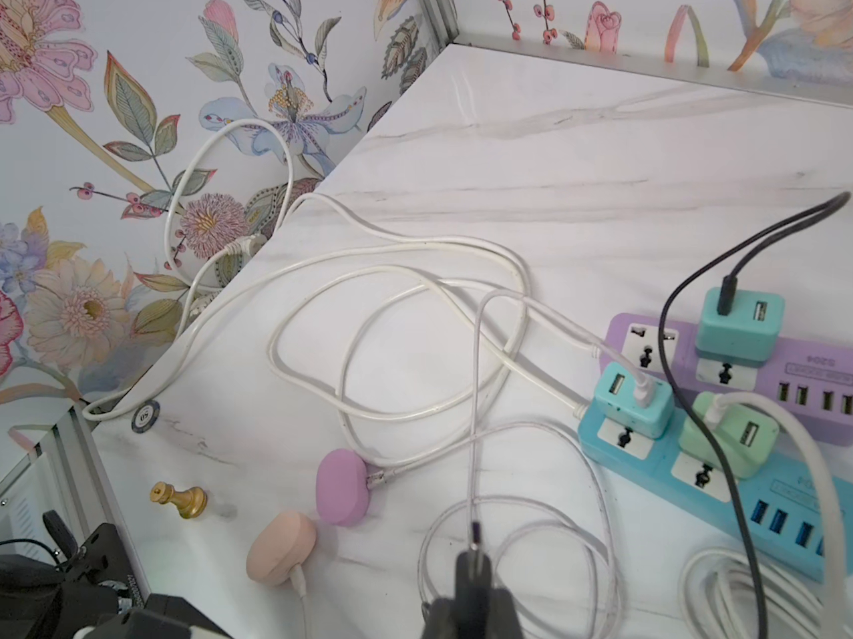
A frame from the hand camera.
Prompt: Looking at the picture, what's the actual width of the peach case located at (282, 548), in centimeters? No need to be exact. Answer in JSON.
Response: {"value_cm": 4}

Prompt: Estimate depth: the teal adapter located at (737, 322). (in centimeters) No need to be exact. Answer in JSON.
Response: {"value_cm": 26}

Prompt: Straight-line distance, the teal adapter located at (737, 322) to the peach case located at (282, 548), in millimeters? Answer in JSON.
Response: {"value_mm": 361}

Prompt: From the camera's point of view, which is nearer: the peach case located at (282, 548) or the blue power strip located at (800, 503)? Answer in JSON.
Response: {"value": "blue power strip"}

